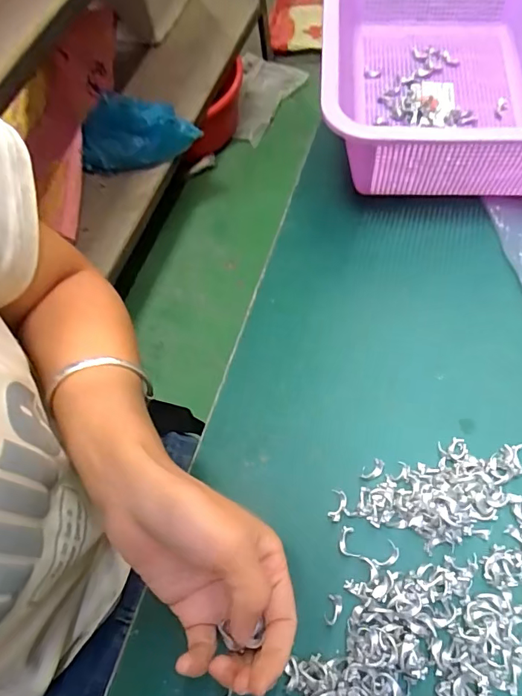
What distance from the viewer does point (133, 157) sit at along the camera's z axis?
1235 mm

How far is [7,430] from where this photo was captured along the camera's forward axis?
0.230 metres

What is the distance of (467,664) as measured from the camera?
21.7 cm

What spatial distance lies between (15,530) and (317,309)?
25.4cm

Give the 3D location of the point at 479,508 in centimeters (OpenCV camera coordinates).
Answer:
(14.1, 10.3, 26.4)

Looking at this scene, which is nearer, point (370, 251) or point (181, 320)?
point (370, 251)

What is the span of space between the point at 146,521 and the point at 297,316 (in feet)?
0.687

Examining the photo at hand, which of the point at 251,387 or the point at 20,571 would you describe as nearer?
the point at 20,571

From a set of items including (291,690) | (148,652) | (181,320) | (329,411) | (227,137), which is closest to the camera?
(291,690)

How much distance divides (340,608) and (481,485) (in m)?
0.119

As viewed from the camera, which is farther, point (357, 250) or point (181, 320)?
point (181, 320)

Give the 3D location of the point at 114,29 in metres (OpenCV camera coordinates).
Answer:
(-0.350, -0.771, 1.388)

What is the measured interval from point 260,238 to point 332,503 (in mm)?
1188

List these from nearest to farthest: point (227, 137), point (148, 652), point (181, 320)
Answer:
point (148, 652)
point (181, 320)
point (227, 137)

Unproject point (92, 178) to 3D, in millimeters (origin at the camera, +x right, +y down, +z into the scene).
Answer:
(-401, -395, 1293)

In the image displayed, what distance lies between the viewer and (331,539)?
0.274m

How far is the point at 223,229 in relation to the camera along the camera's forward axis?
56.82 inches

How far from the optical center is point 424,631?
0.759ft

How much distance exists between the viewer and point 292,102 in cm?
165.3

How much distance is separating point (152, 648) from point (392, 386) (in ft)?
0.775

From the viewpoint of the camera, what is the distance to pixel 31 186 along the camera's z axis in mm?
321

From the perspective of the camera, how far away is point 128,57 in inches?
60.45

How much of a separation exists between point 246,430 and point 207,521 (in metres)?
0.122
